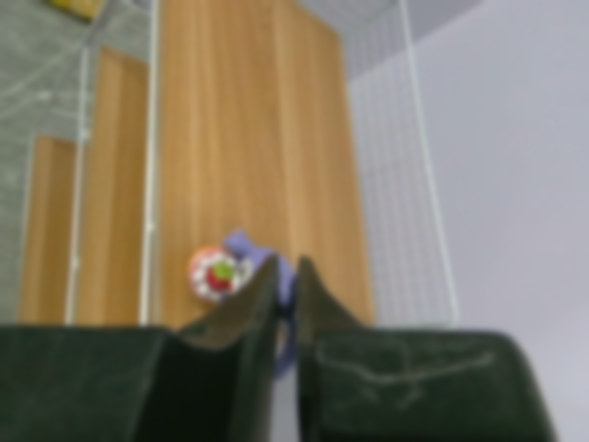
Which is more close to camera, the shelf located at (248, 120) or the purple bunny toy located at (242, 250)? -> the purple bunny toy
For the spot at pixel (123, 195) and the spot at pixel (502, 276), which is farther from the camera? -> the spot at pixel (502, 276)
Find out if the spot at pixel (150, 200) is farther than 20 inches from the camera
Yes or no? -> no
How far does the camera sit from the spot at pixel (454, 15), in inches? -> ~23.2 inches
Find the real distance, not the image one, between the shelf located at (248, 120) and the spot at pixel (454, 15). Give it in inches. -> ~20.3 inches
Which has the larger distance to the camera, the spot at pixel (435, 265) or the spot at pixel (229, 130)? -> the spot at pixel (435, 265)
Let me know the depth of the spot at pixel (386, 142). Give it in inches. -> ~22.9 inches
